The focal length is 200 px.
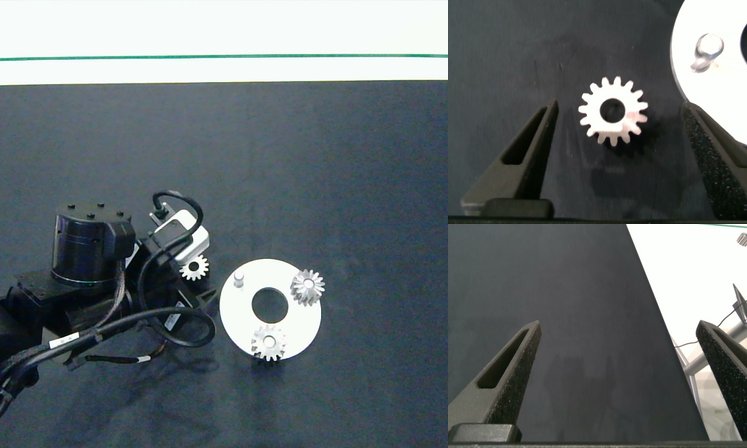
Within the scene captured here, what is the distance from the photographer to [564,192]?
0.15 m

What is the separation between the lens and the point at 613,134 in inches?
4.78

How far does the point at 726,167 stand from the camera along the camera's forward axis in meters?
0.07

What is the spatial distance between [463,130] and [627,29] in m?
0.15

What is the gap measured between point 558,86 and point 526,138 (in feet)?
0.22

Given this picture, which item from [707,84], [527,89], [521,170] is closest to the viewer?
[521,170]

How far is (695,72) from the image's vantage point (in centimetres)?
13.2

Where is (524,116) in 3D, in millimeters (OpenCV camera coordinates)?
(-55, 4, 156)

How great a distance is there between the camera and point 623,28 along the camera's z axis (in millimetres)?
152

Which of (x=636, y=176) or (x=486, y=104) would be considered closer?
(x=636, y=176)

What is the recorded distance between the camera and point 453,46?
0.17 meters

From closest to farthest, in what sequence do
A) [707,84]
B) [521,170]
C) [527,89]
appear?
[521,170] → [707,84] → [527,89]

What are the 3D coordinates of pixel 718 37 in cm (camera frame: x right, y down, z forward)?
(6.6, -4.0, 10.7)

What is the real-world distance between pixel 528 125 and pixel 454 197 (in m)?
0.11

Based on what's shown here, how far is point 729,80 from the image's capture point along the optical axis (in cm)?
12.8

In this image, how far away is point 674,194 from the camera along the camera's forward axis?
5.30 inches

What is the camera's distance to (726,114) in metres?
0.13

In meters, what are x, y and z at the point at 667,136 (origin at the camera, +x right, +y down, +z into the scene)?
(0.048, 0.017, 0.139)

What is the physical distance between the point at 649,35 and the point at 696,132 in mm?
83

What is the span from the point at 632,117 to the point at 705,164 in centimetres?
4.6

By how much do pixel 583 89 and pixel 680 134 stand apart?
7.6 centimetres

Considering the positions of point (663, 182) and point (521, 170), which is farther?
point (663, 182)
